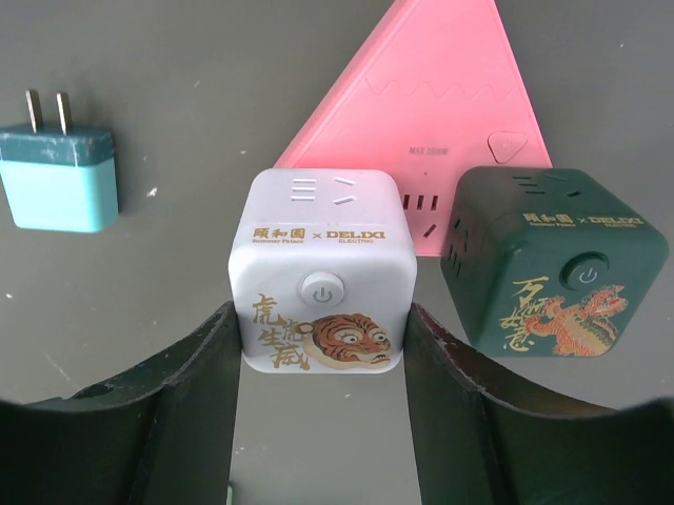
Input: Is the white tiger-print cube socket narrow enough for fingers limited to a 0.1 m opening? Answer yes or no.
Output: yes
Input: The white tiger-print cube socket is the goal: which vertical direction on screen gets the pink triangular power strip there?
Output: down
